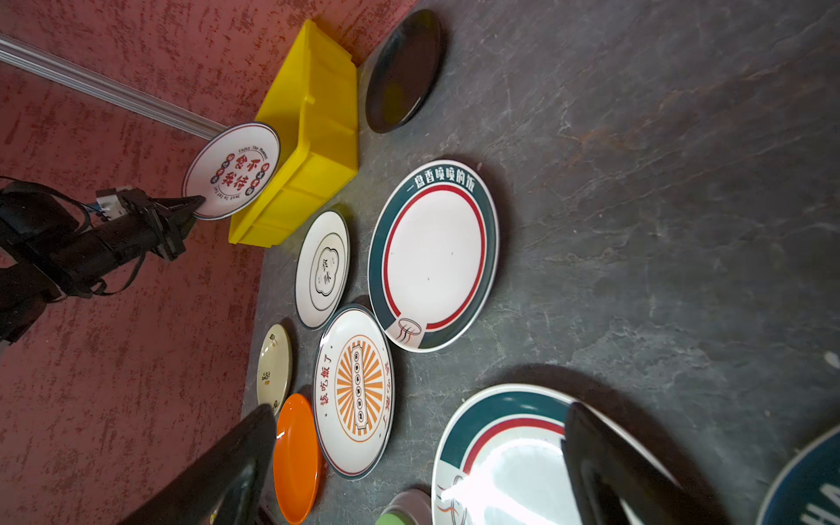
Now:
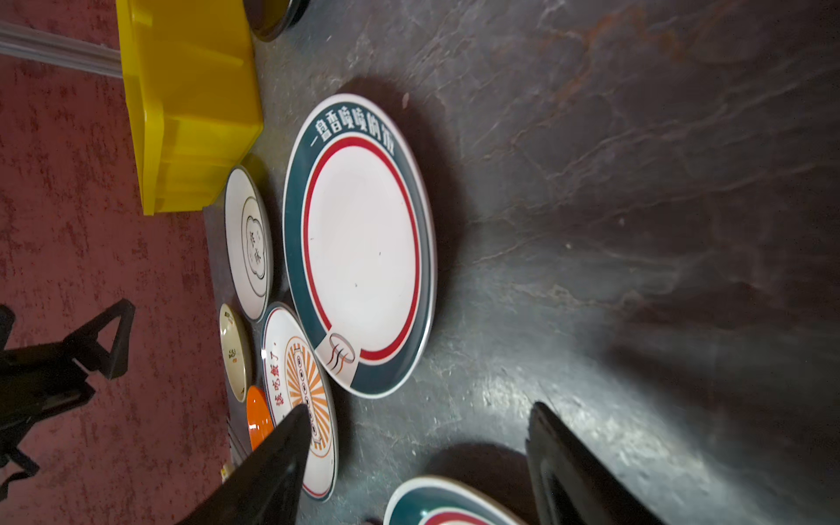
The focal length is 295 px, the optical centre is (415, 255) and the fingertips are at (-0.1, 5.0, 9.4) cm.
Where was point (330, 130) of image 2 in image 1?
[425, 181]
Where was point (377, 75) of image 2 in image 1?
[461, 153]
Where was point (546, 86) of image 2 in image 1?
[562, 158]
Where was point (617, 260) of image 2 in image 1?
[599, 234]
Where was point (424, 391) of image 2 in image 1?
[476, 345]
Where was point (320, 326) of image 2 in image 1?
[391, 314]
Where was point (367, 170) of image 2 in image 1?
[447, 204]
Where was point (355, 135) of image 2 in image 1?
[444, 183]
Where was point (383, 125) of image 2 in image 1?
[468, 175]
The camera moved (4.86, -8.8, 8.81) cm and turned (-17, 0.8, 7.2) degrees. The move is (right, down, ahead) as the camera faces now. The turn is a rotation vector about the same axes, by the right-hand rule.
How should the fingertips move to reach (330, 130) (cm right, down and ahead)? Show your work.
In image 1: (425, 181)
Lens distortion: small
Without the rotation = (425, 181) rotated by (17, -0.8, -7.2) degrees = (405, 77)
Parallax in x = 405 - 330 = 75 px
Pixels from centre = 405 - 415 = -10 px
Depth = (focal length * move right - pixels from centre * move ahead) / parallax = (295 * 4.86 - (-10) * 8.81) / 75 = (1433.7 - (-88.1)) / 75 = 1521.8 / 75 = 20.3 cm
Right of the camera: about -5.8 cm
Down from the camera: about -8.1 cm
From the fingertips = (right, down, depth) - fingertips = (-5.8, -8.1, 20.3) - (-0.1, 5.0, 9.4) = (-5.7, -13.1, 10.9) cm
Would closing now pinch that exact spot? no
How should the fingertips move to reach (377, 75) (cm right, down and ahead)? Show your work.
In image 1: (461, 153)
Lens distortion: small
Without the rotation = (461, 153) rotated by (17, -0.8, -7.2) degrees = (443, 35)
Parallax in x = 443 - 377 = 66 px
Pixels from centre = 443 - 415 = 28 px
Depth = (focal length * move right - pixels from centre * move ahead) / parallax = (295 * 4.86 - 28 * 8.81) / 66 = (1433.7 - 246.68) / 66 = 1187.02 / 66 = 18.0 cm
Right of the camera: about -2.3 cm
Down from the camera: about -10.3 cm
From the fingertips = (right, down, depth) - fingertips = (-2.3, -10.3, 18.0) - (-0.1, 5.0, 9.4) = (-2.2, -15.3, 8.6) cm
Would closing now pinch that exact spot? no
